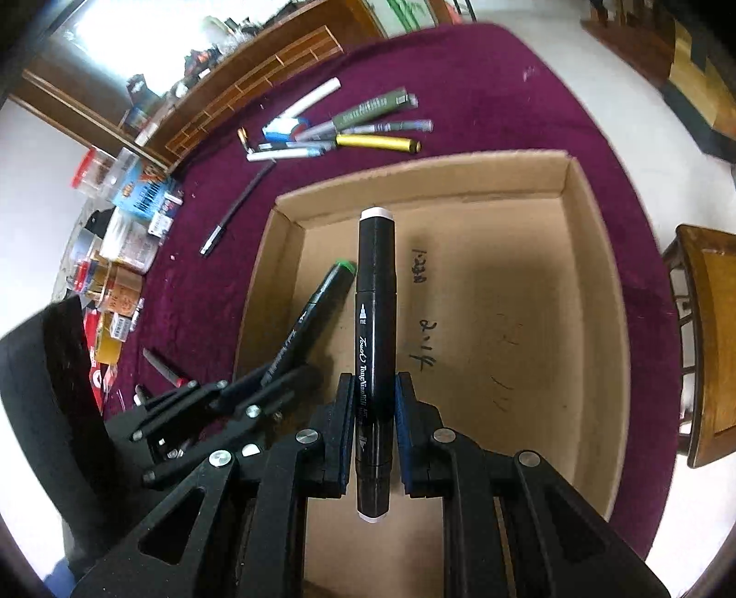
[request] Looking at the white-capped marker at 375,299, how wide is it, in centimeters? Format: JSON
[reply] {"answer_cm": 1.7}
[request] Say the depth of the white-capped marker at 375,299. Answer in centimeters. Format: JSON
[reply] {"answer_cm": 11.2}
